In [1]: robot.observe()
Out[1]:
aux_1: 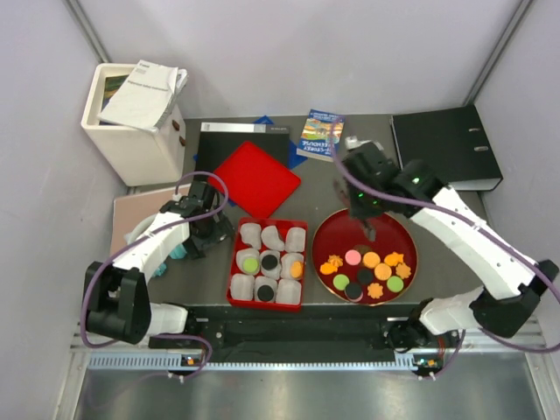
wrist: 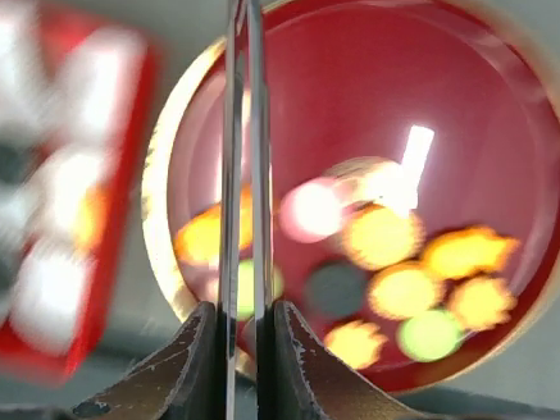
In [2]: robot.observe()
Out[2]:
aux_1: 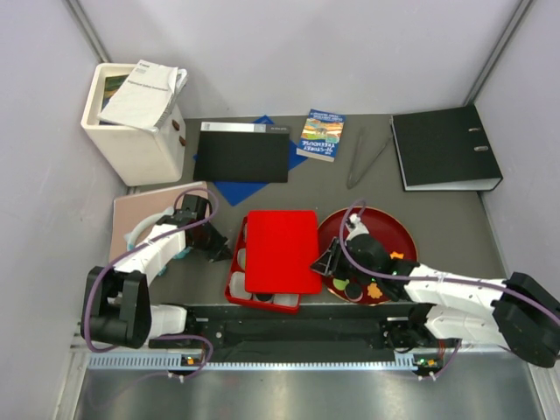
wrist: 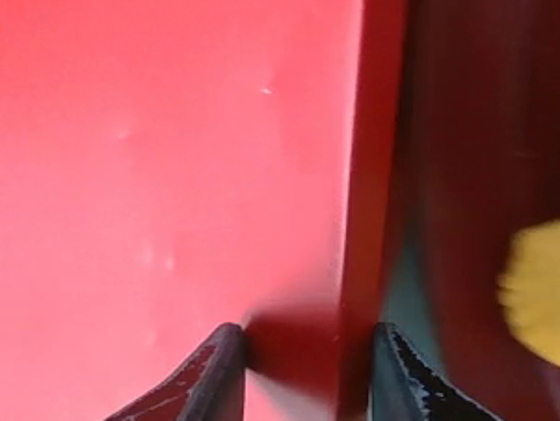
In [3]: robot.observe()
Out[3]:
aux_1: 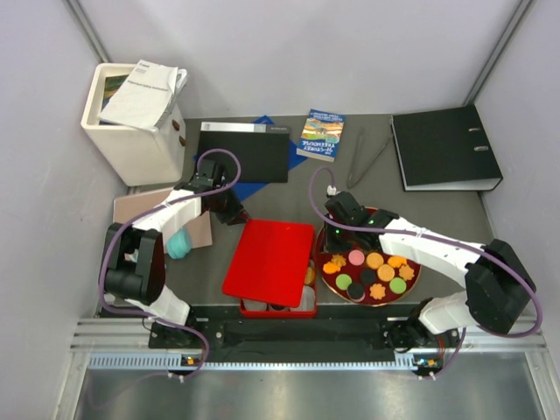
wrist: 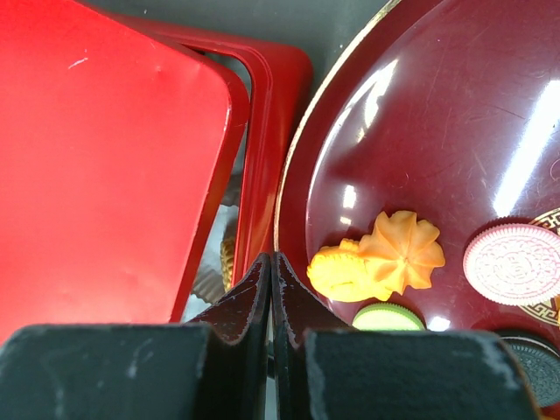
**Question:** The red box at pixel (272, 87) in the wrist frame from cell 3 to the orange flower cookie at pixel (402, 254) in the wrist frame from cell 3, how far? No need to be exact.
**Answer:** About 104mm.

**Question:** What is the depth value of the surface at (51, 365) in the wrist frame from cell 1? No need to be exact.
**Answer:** Close to 371mm.

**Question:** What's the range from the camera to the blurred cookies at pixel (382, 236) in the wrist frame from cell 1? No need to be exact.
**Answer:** Approximately 372mm.

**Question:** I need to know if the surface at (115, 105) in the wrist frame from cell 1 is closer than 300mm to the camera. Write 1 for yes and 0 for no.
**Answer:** 0

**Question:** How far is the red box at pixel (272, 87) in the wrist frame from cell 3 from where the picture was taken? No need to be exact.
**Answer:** Close to 125mm.

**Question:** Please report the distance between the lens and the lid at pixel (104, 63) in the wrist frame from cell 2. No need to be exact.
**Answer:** Roughly 167mm from the viewpoint.

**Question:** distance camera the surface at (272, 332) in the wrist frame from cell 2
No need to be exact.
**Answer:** Roughly 145mm.

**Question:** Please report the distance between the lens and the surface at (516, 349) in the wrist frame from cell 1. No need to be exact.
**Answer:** Estimated at 406mm.

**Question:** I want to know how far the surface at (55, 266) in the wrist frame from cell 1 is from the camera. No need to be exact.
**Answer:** Around 378mm.

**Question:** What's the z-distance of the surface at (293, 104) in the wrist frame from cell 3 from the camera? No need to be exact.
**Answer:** Roughly 150mm from the viewpoint.

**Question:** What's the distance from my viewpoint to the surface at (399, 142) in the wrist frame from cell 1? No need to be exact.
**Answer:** Maybe 369mm.

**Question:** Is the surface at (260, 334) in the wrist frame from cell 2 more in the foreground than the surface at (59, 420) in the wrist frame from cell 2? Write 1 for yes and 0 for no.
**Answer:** 1

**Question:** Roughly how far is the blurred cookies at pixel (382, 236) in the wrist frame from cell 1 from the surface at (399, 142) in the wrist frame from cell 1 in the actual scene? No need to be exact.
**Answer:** Estimated: 68mm.

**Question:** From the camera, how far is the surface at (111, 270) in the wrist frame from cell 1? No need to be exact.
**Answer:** 389mm.

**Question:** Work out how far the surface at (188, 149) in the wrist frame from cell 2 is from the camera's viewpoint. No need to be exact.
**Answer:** Its depth is about 154mm.

